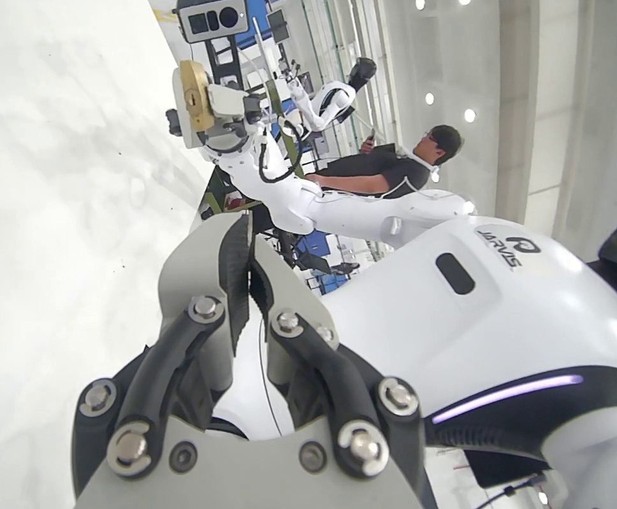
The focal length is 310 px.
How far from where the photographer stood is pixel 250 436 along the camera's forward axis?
392 millimetres

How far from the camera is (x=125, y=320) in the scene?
0.283m

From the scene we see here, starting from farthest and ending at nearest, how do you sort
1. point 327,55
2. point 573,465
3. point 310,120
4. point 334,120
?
1. point 327,55
2. point 334,120
3. point 310,120
4. point 573,465

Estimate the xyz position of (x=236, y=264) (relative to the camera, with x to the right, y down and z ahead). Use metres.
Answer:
(-0.026, 0.004, 0.109)

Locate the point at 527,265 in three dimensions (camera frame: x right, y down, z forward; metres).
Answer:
(0.233, 0.011, 0.355)

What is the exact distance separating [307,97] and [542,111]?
3.211 metres

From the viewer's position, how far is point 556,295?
0.331 m

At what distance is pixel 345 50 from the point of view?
5.219 meters

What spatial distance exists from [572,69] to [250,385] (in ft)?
15.743

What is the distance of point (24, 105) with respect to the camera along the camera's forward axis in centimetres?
21.4

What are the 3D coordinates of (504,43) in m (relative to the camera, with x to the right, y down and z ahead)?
(2.431, -2.597, 3.866)

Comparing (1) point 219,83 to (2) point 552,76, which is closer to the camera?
(1) point 219,83

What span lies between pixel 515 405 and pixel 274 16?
199.67 inches

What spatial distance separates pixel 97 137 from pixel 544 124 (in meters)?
4.996

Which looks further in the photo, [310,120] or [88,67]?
[310,120]

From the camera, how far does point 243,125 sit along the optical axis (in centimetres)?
26.4

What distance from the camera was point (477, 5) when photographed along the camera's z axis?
12.659 feet

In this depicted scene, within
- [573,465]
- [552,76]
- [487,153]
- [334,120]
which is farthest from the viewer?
[487,153]

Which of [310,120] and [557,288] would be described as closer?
[557,288]

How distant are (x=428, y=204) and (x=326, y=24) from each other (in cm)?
588.0

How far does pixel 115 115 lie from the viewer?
0.351m

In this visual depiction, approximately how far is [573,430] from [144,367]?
0.399 metres

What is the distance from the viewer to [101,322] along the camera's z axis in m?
0.249
